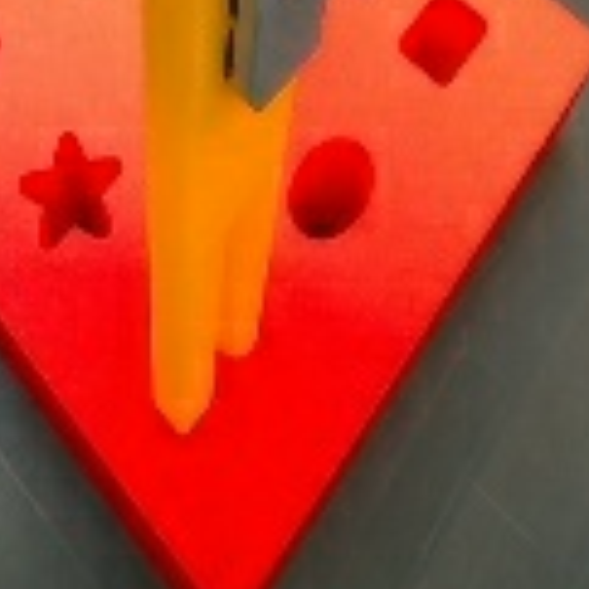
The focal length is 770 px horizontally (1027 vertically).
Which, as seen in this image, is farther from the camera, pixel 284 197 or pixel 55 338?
pixel 284 197

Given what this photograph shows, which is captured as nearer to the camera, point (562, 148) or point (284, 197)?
point (284, 197)

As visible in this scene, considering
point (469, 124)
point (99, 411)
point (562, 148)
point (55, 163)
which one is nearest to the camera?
point (99, 411)

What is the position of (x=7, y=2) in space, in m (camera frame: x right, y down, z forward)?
(-0.116, -0.089, 0.291)

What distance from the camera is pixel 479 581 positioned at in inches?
11.46

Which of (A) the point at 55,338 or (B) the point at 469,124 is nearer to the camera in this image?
(A) the point at 55,338

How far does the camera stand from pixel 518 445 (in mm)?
310

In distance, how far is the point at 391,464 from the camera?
30.1cm

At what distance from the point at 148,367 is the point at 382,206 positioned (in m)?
0.095

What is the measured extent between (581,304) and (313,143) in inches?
5.05

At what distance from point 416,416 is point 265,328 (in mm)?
79

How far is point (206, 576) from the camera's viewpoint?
0.755ft

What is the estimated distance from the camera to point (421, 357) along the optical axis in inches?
12.47

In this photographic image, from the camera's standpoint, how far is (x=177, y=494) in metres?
0.237

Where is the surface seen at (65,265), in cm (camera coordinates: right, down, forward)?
(-7.9, -0.7, 25.6)

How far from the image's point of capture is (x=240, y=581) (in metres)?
0.231

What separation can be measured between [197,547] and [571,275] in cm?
19.0

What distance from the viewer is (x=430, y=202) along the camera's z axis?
0.284 metres

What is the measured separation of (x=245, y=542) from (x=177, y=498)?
22 mm

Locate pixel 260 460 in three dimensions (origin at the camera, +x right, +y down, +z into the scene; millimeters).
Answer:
(-11, 38, 244)

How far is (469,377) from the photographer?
1.041 feet

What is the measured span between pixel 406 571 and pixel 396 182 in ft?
0.341

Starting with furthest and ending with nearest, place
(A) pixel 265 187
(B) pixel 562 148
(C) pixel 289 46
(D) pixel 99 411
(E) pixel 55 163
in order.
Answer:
1. (B) pixel 562 148
2. (E) pixel 55 163
3. (D) pixel 99 411
4. (A) pixel 265 187
5. (C) pixel 289 46
